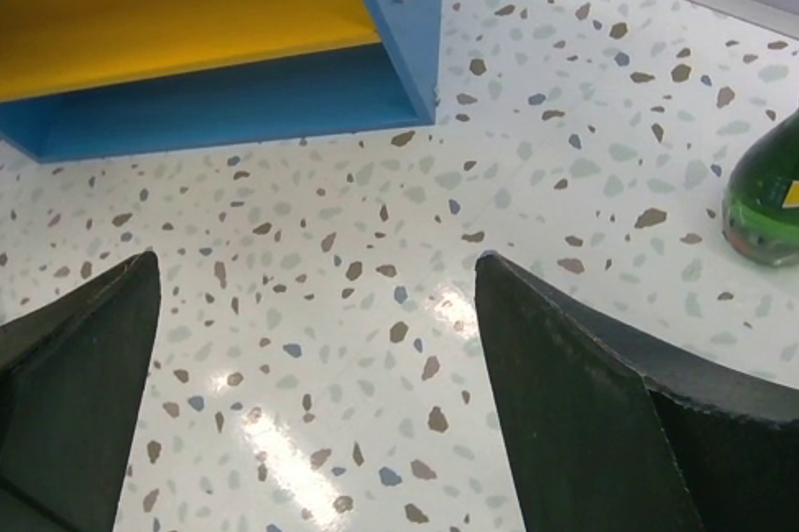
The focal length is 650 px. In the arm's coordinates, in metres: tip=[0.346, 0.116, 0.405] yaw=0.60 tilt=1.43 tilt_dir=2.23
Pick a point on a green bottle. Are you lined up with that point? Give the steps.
Green bottle: at (778, 209)
Where the gripper would land if lowered vertically: (525, 476)
Offset right in the picture ≈ 0.180 m
Offset up in the picture ≈ 0.129 m
Picture right, in the arm's axes = (cos(yaw), sin(yaw)) = (cos(0.60), sin(0.60)) = (0.825, 0.565)
Picture up, in the arm's axes = (-sin(yaw), cos(yaw)) = (-0.565, 0.825)
Move = offset right × picture right + offset up × picture up = 0.180 × (0.825, 0.565) + 0.129 × (-0.565, 0.825) = (0.076, 0.208) m
New position = tip + move = (0.346, 0.116) + (0.076, 0.208) = (0.422, 0.324) m
Length of the move = √(0.076² + 0.208²) = 0.221 m
Lined up (within 0.02 m)? 0.221 ≥ 0.02, so no
